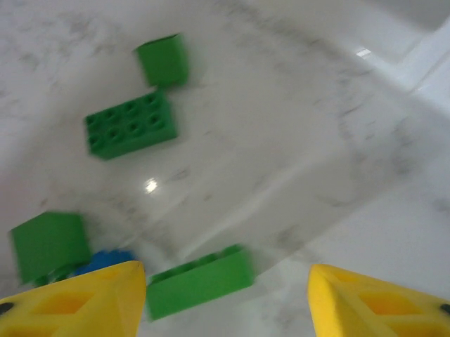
Prompt: Would a gripper nudging the blue lego at <103, 259> straight to the image's closest side edge push it right or left?
Response: left

Prompt: Which side of the image centre is crowded by the green brick at <133, 126>, left or right?
Response: left

Prompt: Taking the top-left corner as the origin, which would have the minimum y pixel coordinate, the green brick at <133, 126> or the blue lego at <103, 259>?
Response: the green brick

Prompt: After exchanging the two side halves of this picture, would the right half contain the blue lego at <103, 259>?
Response: yes

